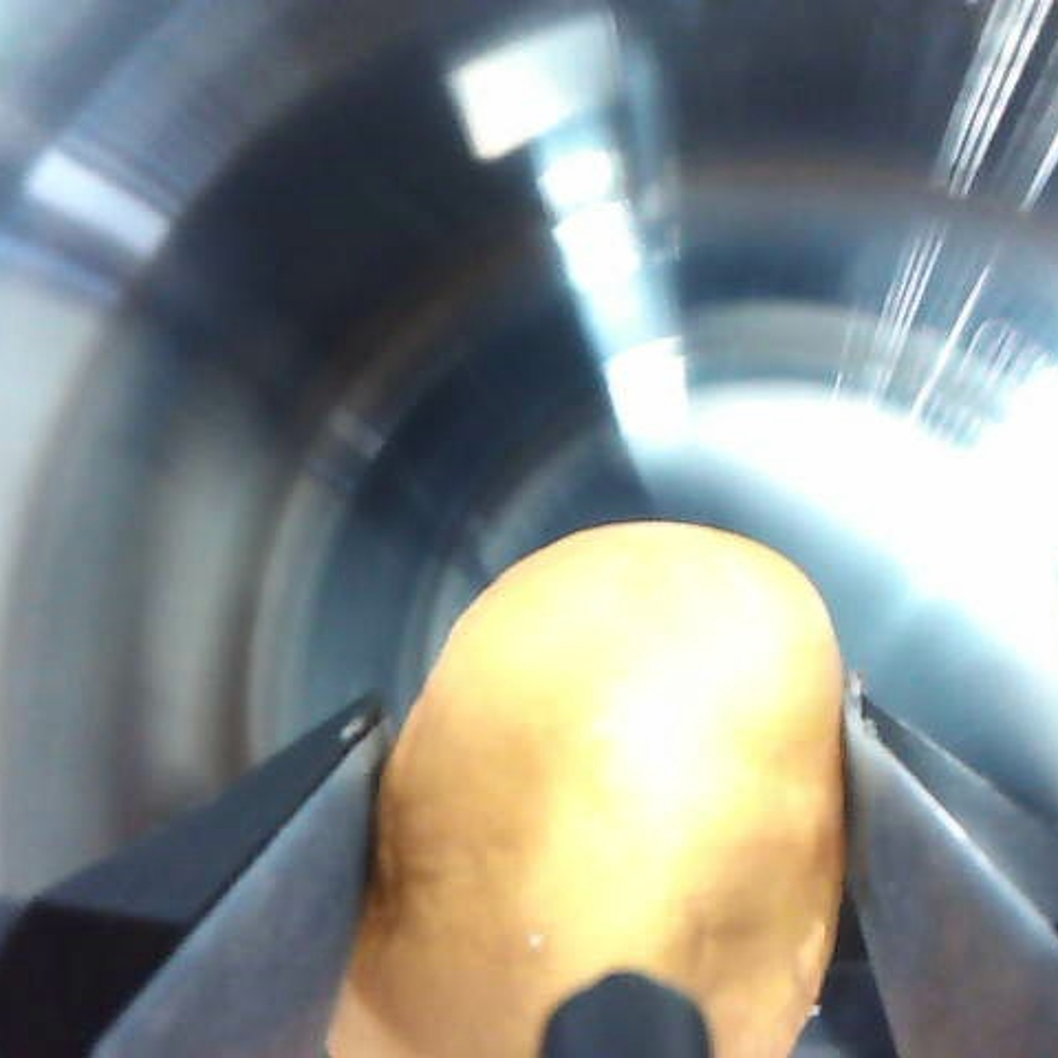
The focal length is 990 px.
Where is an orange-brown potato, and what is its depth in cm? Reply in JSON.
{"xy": [609, 799], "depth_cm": 9.8}
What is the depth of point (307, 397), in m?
0.19
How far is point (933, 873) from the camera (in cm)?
10.3
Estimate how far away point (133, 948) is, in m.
0.08
